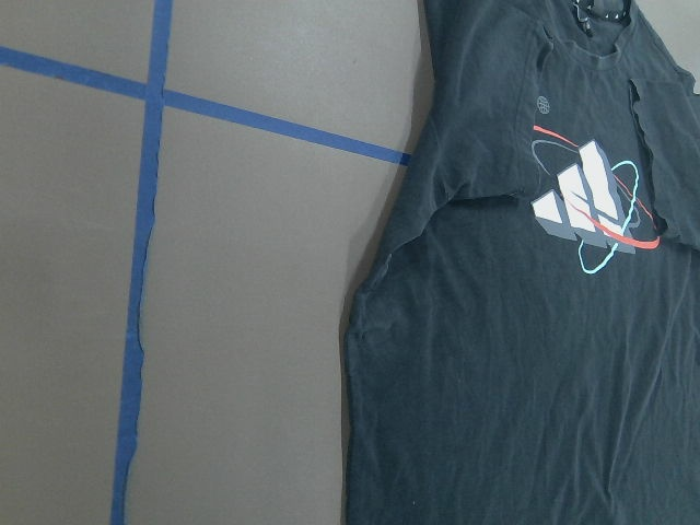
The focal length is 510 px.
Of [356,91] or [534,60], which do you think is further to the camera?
[534,60]

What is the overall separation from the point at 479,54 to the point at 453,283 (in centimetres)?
20.3

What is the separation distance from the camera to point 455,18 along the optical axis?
0.423 metres

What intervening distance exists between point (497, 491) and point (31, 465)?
1.015 ft

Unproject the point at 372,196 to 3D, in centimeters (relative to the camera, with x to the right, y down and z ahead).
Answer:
(1.6, -5.0, 36.4)

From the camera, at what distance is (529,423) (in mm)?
413

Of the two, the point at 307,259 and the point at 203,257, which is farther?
the point at 307,259

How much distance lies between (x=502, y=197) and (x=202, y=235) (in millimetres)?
259

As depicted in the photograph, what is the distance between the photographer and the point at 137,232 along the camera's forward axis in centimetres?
27.6

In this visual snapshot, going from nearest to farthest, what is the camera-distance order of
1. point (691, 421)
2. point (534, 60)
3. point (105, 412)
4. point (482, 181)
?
point (105, 412) → point (482, 181) → point (534, 60) → point (691, 421)

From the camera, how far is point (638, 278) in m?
0.531

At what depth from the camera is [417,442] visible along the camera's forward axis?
35.1cm

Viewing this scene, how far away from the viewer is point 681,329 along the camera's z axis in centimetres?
56.7

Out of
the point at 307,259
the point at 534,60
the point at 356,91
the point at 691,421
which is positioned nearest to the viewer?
the point at 307,259

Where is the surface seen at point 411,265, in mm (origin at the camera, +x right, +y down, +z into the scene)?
(45, 0, 370)

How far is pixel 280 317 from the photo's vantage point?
0.313 metres

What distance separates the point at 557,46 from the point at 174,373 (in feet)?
1.547

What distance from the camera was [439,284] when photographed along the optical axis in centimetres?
38.1

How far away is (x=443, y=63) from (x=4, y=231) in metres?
0.323

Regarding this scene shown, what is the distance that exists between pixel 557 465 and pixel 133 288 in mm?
361

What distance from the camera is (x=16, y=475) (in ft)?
0.765

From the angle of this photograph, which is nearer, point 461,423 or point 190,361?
point 190,361

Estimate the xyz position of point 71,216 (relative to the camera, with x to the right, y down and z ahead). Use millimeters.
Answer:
(-142, -25, 260)
